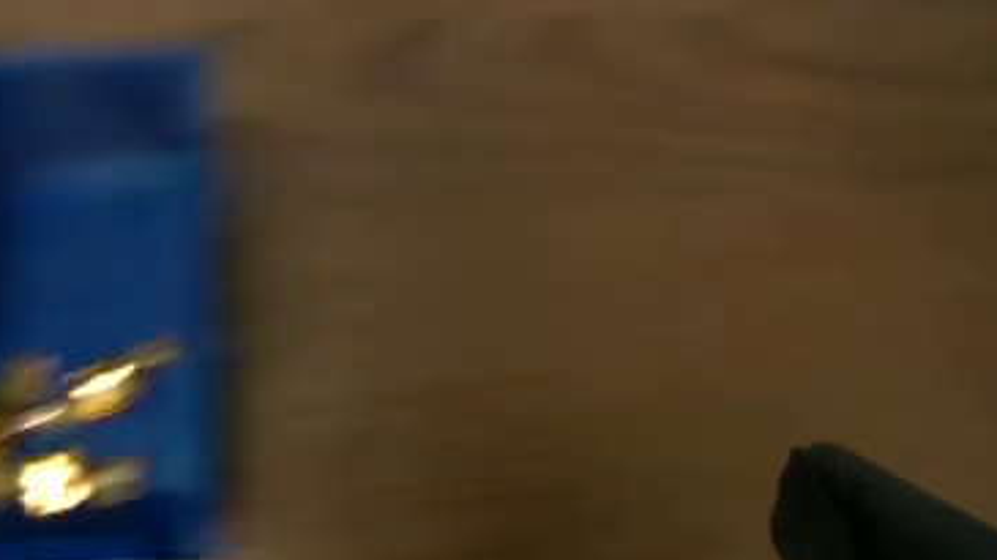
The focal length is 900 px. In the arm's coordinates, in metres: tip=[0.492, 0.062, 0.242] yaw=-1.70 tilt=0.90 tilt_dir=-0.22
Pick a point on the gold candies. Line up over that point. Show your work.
Gold candies: at (53, 484)
Where the gripper would land: (290, 515)
Gap right in the image ≈ -0.085 m
Gap up in the image ≈ 0.007 m
Image right, in the arm's axes = (cos(yaw), sin(yaw)) = (cos(-1.70), sin(-1.70)) = (-0.129, -0.992)
Image up, in the arm's axes = (-sin(yaw), cos(yaw)) = (0.992, -0.129)
Move = gap right × image right + gap up × image up = -0.085 × (-0.129, -0.992) + 0.007 × (0.992, -0.129) = (0.018, 0.083) m
Target = tip + move = (0.492, 0.062) + (0.018, 0.083) = (0.510, 0.145) m
Length of the move = √(0.018² + 0.083²) = 0.085 m
Lined up already (within 0.02 m)? 0.085 ≥ 0.02, so no
